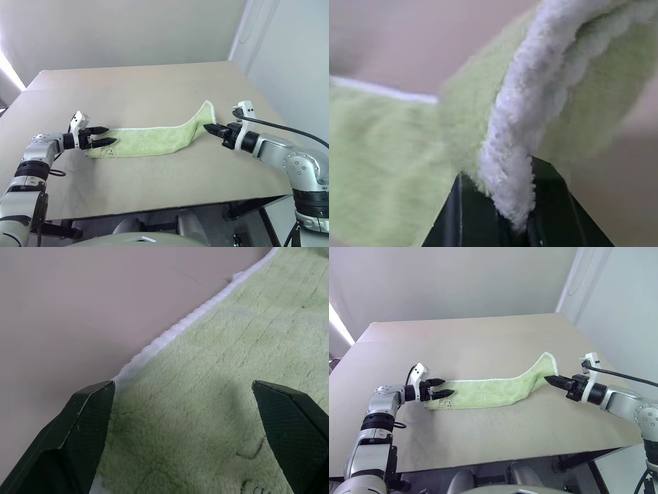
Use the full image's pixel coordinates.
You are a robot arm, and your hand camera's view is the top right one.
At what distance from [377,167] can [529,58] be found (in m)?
0.220

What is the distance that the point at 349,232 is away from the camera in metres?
0.248

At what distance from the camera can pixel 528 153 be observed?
0.070m

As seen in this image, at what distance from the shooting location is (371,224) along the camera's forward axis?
0.796 ft

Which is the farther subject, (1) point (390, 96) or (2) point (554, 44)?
(1) point (390, 96)

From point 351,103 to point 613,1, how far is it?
0.288 meters

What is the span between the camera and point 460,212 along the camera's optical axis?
0.215ft

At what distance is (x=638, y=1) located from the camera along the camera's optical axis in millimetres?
79

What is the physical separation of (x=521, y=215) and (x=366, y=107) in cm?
27.0

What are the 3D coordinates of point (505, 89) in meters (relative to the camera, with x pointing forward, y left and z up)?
(0.069, -0.002, 0.006)

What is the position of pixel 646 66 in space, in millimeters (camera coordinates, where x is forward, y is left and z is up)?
(99, -35, 13)

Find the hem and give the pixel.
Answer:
(553, 89)

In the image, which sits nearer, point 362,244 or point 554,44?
point 554,44

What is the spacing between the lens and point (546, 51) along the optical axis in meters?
0.066

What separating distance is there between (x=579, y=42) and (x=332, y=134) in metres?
0.270

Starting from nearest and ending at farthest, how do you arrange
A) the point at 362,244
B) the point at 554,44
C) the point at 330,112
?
the point at 554,44, the point at 362,244, the point at 330,112

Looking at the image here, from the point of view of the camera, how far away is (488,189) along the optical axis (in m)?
0.069

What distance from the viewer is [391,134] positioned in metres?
0.285
